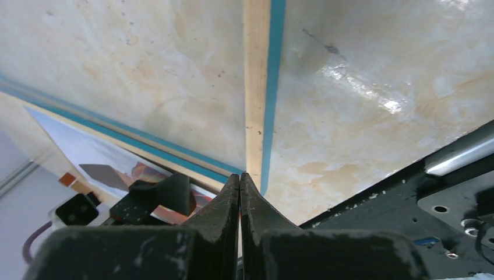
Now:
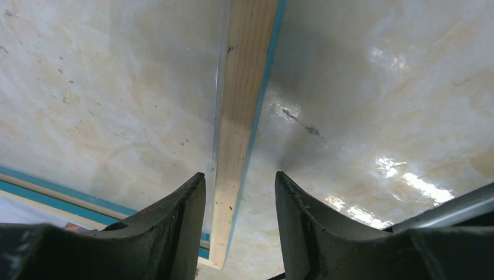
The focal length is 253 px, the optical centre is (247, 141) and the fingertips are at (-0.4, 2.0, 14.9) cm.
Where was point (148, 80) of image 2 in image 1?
[187, 12]
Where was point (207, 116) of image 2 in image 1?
[237, 44]
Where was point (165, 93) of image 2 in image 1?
[202, 24]
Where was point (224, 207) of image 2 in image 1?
[254, 132]
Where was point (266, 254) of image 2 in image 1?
[300, 193]
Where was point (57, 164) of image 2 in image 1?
[127, 106]
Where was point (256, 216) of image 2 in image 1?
[287, 151]
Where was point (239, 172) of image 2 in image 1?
[263, 93]
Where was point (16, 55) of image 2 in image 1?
[93, 3]
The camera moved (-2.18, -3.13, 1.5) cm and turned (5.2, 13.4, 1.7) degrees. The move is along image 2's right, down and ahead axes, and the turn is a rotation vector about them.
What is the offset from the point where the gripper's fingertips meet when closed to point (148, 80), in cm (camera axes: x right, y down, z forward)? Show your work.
Same point in image 1: (187, 12)
Lens distortion: small
Corrected for the turn = (187, 12) rotated by (-5.2, -13.4, -1.7) degrees = (120, 33)
Parallax in y = 33 - 80 = -47 px
Pixels from centre = 33 - 141 = -108 px
Depth = (focal length · move down - pixels from centre · move ahead) / parallax = (253 · (-3.13) - (-108) · 1.5) / (-47) = (-791.89 - (-162)) / (-47) = -629.89 / (-47) = 13.4 cm
Right of the camera = (x - centre x) · depth / focal length = (148 - 247) · 13.4 / 253 = -5.2 cm
Down from the camera = (y - centre y) · depth / focal length = (80 - 141) · 13.4 / 253 = -3.2 cm
Offset = (right, down, depth) - fingertips = (-5.2, -3.2, 13.4) - (-0.4, 2.0, 14.9) = (-4.8, -5.2, -1.5) cm
Between the fingers? no
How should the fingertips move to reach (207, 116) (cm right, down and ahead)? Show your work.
Same point in image 1: (237, 44)
Lens distortion: small
Corrected for the turn = (237, 44) rotated by (-5.2, -13.4, -1.7) degrees = (175, 68)
Parallax in y = 68 - 116 = -48 px
Pixels from centre = 68 - 141 = -73 px
Depth = (focal length · move down - pixels from centre · move ahead) / parallax = (253 · (-3.13) - (-73) · 1.5) / (-48) = (-791.89 - (-109.5)) / (-48) = -682.39 / (-48) = 14.2 cm
Right of the camera = (x - centre x) · depth / focal length = (207 - 247) · 14.2 / 253 = -2.2 cm
Down from the camera = (y - centre y) · depth / focal length = (116 - 141) · 14.2 / 253 = -1.4 cm
Offset = (right, down, depth) - fingertips = (-2.2, -1.4, 14.2) - (-0.4, 2.0, 14.9) = (-1.8, -3.4, -0.7) cm
Between the fingers? no
